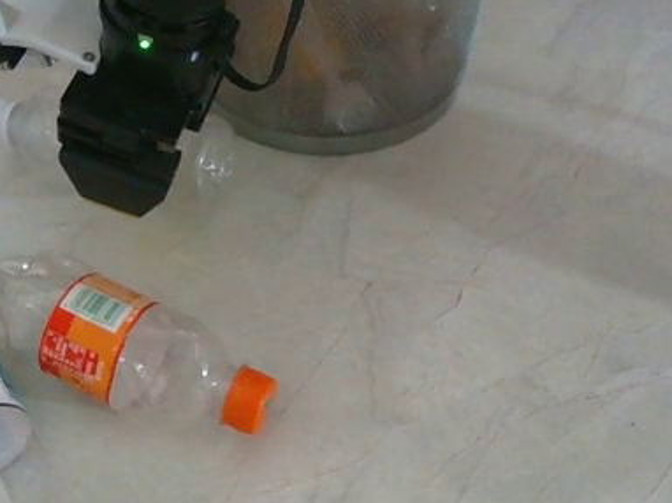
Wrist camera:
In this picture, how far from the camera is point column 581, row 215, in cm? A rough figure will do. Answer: 46cm.
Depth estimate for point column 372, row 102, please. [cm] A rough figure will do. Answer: 45cm.
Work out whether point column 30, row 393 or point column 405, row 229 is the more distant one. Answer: Point column 405, row 229.
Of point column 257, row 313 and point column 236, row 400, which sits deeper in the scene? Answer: Point column 257, row 313.
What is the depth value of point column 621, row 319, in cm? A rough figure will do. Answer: 41cm.
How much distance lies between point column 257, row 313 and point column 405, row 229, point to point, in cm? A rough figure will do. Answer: 11cm.
